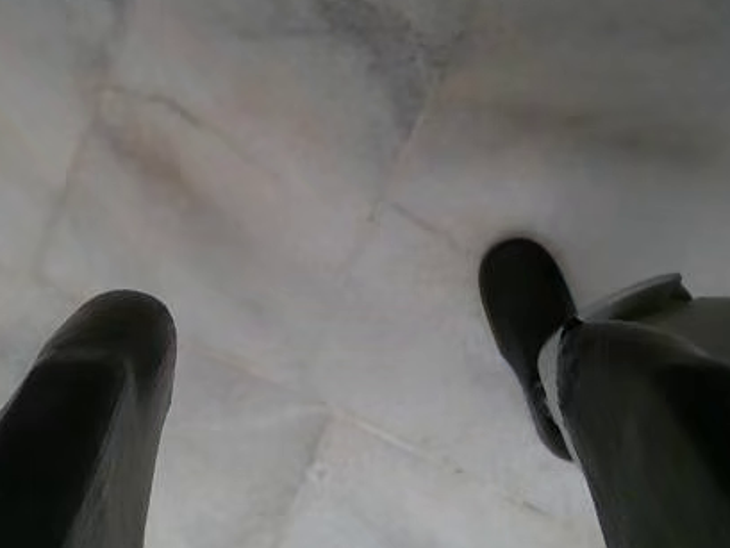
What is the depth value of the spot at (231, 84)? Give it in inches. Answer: approx. 25.4 in
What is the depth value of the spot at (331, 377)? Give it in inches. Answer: approx. 26.2 in
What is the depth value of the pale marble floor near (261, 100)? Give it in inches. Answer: approx. 25.4 in
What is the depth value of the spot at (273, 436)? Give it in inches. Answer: approx. 26.7 in
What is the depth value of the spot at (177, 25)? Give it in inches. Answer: approx. 25.4 in
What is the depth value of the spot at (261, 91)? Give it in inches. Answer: approx. 25.4 in
